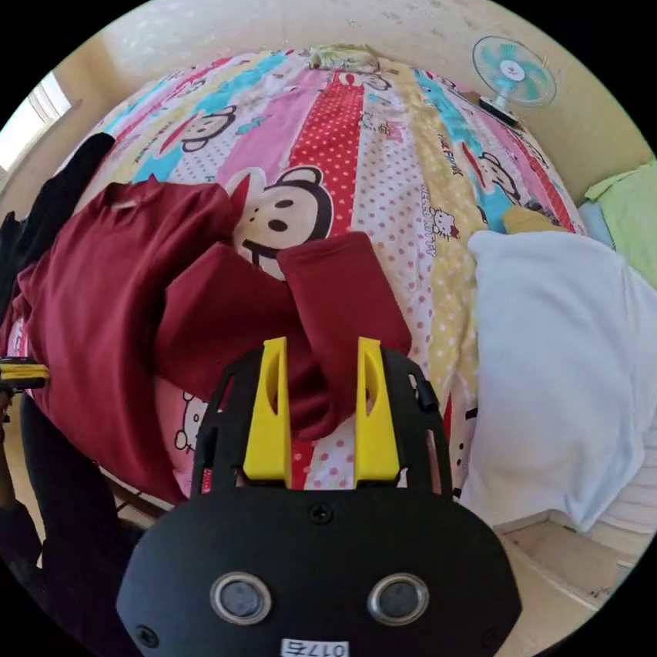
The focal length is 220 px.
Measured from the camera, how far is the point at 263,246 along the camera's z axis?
0.234m

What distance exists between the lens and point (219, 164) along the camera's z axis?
27.2 cm

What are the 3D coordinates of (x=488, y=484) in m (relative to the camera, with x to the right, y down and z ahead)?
(0.167, 0.154, 0.146)

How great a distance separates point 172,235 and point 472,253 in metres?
0.350

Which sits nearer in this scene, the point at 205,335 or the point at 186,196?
the point at 205,335

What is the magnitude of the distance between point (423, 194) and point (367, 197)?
9.0cm

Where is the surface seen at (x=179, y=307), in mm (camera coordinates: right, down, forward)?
(-133, -21, 167)

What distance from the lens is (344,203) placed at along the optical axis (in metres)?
0.256

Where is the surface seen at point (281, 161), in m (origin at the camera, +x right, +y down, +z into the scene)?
(-0.068, -0.255, 0.271)

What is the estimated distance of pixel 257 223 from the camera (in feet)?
0.793

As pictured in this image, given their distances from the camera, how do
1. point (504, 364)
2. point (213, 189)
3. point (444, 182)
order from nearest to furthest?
point (504, 364), point (213, 189), point (444, 182)

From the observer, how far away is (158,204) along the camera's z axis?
0.768 feet

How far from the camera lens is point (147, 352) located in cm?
18.0

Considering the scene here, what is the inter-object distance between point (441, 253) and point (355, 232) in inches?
4.68

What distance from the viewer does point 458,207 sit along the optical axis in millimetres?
274

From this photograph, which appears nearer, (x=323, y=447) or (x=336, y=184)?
(x=323, y=447)

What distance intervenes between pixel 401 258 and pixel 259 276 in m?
0.164

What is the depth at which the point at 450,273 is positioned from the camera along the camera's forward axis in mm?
244

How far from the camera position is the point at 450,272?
244mm

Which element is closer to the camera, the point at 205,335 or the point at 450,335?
the point at 205,335

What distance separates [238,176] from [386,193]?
215 millimetres

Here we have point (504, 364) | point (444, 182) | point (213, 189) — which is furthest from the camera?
point (444, 182)
